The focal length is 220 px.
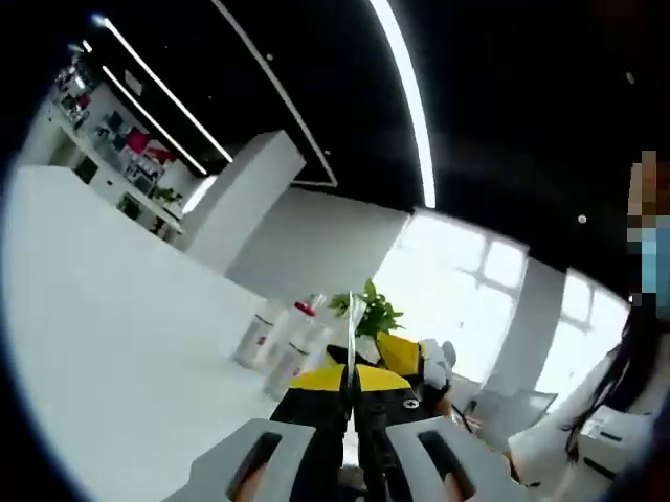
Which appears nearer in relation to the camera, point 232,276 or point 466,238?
point 466,238

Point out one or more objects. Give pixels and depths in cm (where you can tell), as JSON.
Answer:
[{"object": "green plant", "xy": [373, 310], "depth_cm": 101.1}, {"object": "white table", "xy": [126, 335]}, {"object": "person", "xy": [618, 408]}, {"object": "red cap", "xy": [305, 309], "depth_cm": 39.8}]

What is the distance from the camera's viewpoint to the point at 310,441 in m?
0.049

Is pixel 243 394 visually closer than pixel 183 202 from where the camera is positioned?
Yes

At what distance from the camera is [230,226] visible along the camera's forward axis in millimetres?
2518

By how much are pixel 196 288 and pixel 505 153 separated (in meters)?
2.534

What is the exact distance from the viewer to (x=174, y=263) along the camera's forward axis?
553 millimetres

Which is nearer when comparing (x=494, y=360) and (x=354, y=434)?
(x=354, y=434)

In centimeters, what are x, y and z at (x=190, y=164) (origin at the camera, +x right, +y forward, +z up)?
(-361.5, 383.4, 231.1)

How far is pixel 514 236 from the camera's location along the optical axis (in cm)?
237.1

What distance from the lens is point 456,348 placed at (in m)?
2.008

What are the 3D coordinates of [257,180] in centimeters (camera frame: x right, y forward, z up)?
(-115.6, 258.9, 109.2)

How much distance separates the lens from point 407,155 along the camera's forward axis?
2321 millimetres

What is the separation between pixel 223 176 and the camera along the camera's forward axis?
2.573 m

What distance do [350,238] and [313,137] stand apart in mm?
1507

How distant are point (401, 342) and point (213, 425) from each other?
0.601 feet

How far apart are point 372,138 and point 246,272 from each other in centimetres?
282.0

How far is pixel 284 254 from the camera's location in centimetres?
336.3
